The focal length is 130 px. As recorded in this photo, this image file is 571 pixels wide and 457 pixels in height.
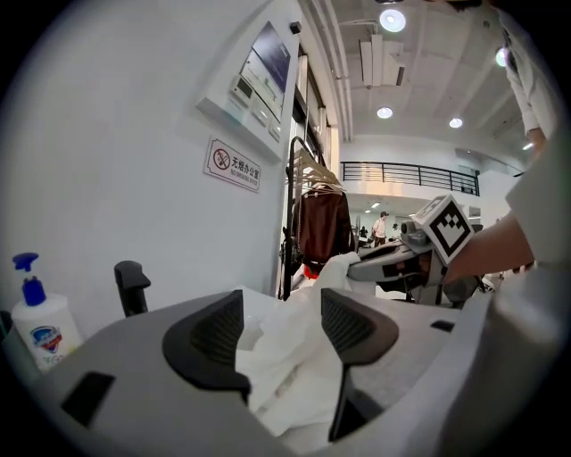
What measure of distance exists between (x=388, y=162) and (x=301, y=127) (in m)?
4.49

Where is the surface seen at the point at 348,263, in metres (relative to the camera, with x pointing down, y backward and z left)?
(0.060, -0.196, -0.104)

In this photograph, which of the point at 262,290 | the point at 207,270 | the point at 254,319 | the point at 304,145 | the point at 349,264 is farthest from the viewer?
the point at 304,145

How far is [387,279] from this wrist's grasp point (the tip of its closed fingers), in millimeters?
150

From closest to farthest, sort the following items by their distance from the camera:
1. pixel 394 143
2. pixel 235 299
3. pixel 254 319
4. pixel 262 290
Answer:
pixel 235 299 → pixel 254 319 → pixel 262 290 → pixel 394 143

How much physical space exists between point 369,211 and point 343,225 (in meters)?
4.75

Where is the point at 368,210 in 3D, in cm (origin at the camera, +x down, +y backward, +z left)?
(-62.2, -480.7, -344.1)

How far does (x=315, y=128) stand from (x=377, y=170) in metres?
3.71

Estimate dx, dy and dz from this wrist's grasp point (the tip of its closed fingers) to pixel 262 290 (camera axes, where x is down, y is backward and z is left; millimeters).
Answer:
(256, -492, 101)

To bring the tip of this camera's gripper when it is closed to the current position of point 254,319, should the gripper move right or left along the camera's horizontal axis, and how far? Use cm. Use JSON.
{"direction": "left", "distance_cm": 8.0}

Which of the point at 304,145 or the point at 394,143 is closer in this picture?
the point at 304,145

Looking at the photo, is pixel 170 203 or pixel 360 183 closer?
pixel 170 203

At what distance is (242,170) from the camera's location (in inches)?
17.63

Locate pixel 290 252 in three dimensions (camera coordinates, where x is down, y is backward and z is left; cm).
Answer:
(12.8, -64.2, -3.9)

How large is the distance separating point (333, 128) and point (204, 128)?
509.4 centimetres

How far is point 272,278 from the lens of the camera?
2.220 ft

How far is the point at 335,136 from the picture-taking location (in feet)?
12.60

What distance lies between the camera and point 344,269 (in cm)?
18.9

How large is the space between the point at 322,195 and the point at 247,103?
1.02 m

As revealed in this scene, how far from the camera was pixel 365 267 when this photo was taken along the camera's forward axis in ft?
0.57

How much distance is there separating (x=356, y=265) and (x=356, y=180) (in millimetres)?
5491

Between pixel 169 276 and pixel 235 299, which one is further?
pixel 169 276

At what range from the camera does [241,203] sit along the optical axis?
18.16 inches

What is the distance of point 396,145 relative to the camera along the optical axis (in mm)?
3717

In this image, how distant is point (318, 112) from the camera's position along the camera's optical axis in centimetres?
308.8

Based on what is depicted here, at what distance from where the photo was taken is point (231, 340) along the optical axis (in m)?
0.07

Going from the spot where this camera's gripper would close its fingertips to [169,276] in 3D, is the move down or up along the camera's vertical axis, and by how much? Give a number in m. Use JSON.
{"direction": "down", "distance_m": 0.065}
